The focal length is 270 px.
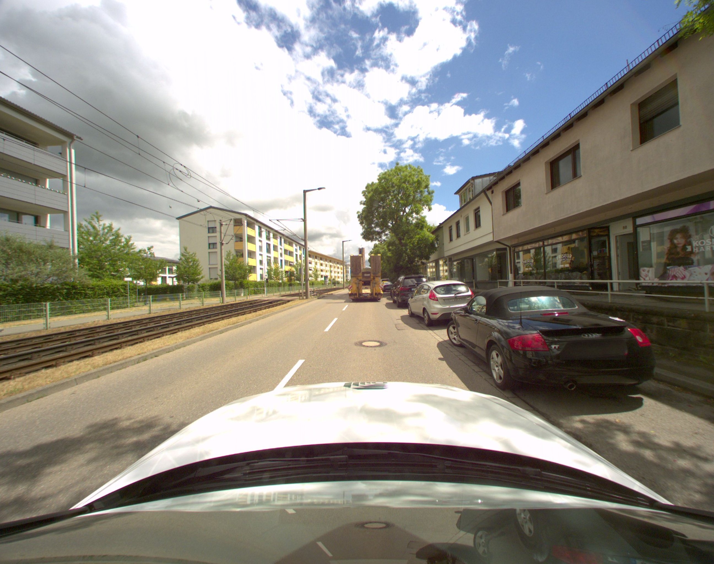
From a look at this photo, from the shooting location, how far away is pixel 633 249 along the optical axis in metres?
9.43

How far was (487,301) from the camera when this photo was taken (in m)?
4.56

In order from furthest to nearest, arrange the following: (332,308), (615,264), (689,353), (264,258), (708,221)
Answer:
(264,258) → (332,308) → (615,264) → (708,221) → (689,353)

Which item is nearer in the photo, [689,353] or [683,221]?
[689,353]

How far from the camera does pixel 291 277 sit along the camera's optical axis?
225 ft

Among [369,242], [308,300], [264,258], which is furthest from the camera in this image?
[264,258]

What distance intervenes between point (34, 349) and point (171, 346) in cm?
556

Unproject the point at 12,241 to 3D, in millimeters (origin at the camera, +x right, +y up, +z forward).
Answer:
(-18771, 2054, 14342)

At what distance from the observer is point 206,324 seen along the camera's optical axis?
10.9 m

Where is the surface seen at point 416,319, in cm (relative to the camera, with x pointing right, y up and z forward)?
(213, -151, 1051)

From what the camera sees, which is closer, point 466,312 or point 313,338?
point 466,312

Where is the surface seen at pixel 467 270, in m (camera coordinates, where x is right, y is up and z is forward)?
(8.48, 0.80, 21.42)

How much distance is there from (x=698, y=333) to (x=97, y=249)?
3580 centimetres

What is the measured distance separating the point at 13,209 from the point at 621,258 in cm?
3511

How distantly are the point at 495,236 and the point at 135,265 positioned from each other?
32.1m

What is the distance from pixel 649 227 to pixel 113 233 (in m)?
37.7

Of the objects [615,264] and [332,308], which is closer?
[615,264]

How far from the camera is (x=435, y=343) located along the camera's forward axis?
649 cm

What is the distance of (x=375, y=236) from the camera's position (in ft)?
103

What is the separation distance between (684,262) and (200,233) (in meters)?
54.6

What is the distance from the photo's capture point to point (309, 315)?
12257 millimetres

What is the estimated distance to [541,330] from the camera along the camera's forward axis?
3298 mm

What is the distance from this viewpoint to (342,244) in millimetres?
53374
